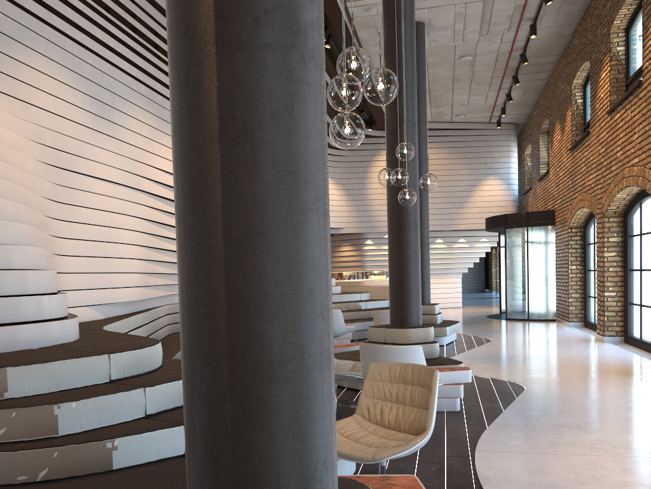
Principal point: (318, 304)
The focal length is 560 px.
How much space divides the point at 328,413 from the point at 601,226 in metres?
9.96

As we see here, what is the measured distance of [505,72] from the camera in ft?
45.0

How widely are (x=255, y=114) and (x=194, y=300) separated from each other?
423mm

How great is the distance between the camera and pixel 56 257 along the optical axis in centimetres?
547

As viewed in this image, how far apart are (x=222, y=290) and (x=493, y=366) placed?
23.3 feet

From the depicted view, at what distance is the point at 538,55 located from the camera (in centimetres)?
1271

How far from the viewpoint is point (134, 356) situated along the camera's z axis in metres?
3.50

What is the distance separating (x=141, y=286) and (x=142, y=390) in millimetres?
4569

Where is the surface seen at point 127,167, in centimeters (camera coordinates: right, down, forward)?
(-239, -171, 699)

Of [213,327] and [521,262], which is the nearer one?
[213,327]

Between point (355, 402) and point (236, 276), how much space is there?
4.76 m

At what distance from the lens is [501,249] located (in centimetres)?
1690

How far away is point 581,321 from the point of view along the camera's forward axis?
12541mm

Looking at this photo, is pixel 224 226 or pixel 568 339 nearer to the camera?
pixel 224 226

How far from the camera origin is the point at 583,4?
1029cm

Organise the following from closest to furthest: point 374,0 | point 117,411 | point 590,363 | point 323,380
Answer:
point 323,380 → point 117,411 → point 590,363 → point 374,0

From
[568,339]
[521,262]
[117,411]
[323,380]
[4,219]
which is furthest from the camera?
[521,262]

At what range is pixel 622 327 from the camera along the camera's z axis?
31.9ft

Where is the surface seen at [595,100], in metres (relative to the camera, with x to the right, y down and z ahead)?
(4.97, -3.68, 10.07)

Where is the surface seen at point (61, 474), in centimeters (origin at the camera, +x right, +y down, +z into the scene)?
(-125, 82, 273)

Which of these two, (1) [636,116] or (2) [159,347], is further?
(1) [636,116]

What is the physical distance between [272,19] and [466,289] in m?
35.2

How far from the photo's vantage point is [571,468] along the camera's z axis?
3715 mm
